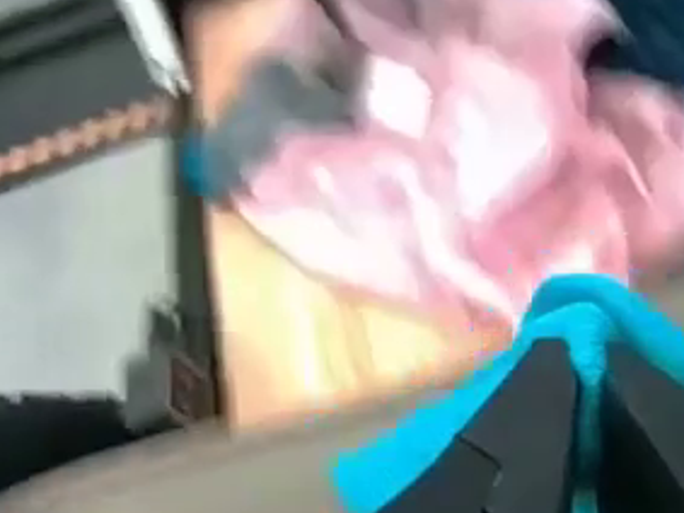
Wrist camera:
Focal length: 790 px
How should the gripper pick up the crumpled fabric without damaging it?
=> Pinch a raised fold gently and lift slowly so that the fabric doesn't snag or stretch.
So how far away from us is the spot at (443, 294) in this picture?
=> roughly 46.9 cm
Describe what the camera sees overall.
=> A crumpled pile of soft, shiny pink material lies on a light wooden-looking surface, with something grey and blue beside it. Dark-framed equipment or furniture with a pale panel is on the left, and bright blue and dark grey gripper fingers reach in at the lower right. The picture is quite blurry.
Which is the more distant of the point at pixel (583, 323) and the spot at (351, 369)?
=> the spot at (351, 369)
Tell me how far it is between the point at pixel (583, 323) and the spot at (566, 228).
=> roughly 33.6 cm
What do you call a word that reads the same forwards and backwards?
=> It is called a palindrome, and "level" is one example.
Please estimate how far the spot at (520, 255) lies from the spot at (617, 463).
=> roughly 35.1 cm
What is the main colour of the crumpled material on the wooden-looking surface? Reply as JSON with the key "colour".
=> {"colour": "pink"}
